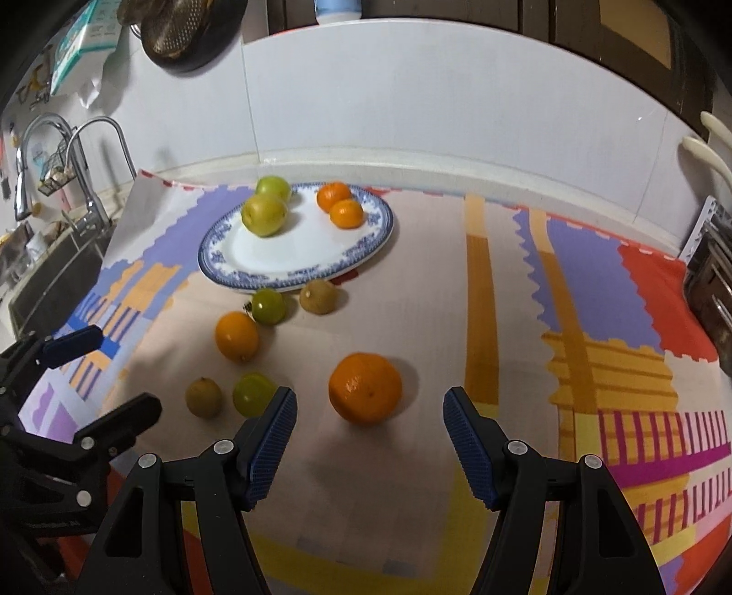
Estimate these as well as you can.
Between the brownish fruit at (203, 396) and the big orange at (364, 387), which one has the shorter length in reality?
The brownish fruit
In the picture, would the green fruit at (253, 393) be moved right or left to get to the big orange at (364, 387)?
Right
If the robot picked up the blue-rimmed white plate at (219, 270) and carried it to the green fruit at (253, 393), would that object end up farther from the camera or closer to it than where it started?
Closer
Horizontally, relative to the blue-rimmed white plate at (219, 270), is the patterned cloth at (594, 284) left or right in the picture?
Right
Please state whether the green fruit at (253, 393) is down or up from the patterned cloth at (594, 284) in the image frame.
Down
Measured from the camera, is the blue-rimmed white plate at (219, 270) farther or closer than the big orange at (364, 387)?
Farther
